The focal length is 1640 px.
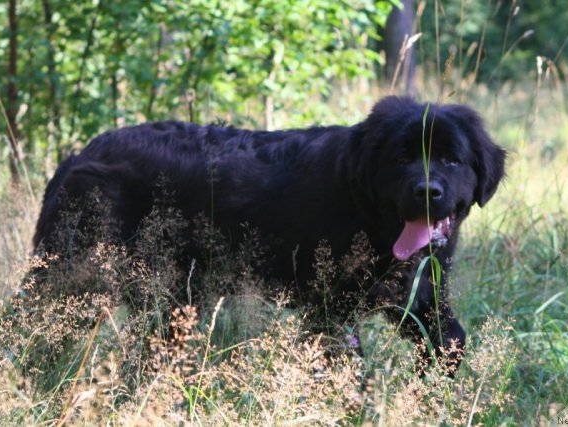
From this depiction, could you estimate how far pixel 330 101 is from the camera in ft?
65.7

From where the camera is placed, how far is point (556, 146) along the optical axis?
60.4 ft

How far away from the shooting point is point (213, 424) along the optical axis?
5.74 m

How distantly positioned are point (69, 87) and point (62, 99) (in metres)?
0.12

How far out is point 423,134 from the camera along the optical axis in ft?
22.0

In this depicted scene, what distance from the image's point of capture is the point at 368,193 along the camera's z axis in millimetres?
7352

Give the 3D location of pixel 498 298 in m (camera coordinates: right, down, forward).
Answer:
(1.24, 0.49, 9.50)

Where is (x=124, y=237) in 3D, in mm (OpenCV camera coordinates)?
(-793, 119, 8154)

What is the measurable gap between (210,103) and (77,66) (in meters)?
1.16

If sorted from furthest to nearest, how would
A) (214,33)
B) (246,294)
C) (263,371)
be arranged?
(214,33)
(246,294)
(263,371)

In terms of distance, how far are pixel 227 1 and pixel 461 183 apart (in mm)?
4939

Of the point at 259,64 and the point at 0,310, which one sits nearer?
the point at 0,310

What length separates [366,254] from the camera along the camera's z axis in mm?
7204

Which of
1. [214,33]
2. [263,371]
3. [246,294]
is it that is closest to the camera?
[263,371]

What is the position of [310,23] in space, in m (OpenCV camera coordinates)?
(0.20, -1.44, 12.45)

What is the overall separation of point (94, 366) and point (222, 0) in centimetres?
546

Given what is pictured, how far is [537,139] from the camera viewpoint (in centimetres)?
1847

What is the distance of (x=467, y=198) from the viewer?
7.42 metres

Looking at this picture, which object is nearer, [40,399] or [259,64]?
[40,399]

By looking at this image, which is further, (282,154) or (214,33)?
(214,33)

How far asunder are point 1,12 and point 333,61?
2653 millimetres

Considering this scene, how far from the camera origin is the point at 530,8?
54.6 meters

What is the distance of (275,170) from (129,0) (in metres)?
3.96
